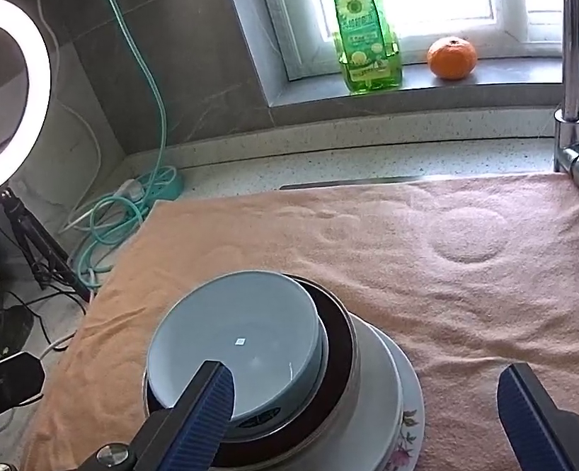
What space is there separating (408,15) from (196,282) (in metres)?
0.55

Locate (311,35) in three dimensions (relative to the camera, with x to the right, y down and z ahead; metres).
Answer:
(0.029, -0.353, 0.719)

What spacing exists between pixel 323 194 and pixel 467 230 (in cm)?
19.7

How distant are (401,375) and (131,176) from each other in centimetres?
74.4

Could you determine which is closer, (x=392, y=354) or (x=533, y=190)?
(x=392, y=354)

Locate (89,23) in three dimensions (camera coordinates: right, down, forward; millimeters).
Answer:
(-382, -384, 676)

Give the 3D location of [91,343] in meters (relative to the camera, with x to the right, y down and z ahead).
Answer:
(-0.240, 0.124, 0.473)

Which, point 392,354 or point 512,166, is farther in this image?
point 512,166

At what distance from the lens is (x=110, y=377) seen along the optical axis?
0.43 meters

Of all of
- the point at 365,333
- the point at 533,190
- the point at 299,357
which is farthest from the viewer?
the point at 533,190

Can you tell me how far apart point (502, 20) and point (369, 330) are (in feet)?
1.89

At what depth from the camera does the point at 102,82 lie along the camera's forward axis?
0.76 m

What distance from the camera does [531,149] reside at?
21.66 inches

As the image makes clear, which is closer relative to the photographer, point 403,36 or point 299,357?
point 299,357

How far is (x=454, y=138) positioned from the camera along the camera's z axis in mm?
617

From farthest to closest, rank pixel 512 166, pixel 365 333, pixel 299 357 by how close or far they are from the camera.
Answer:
pixel 512 166, pixel 365 333, pixel 299 357

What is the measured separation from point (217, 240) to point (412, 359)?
302 mm

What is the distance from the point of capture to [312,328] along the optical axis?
24.0cm

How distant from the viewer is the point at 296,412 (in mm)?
217

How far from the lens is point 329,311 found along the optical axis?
0.864ft

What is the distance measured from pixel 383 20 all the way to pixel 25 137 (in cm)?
52.6

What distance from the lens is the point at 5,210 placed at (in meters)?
0.55

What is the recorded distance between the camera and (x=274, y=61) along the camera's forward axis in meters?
0.72
